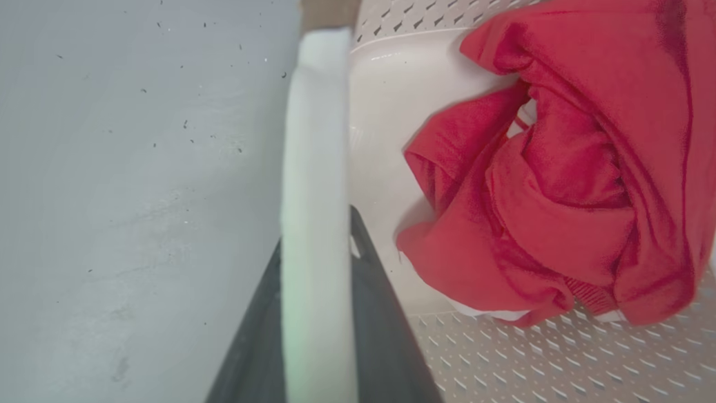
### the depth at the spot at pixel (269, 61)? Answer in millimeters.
Approx. 216 millimetres

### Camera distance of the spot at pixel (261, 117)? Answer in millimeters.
Approx. 221 millimetres

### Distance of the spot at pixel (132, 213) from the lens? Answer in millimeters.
Approx. 217 millimetres

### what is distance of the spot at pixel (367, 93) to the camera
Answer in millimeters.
Approx. 226 millimetres

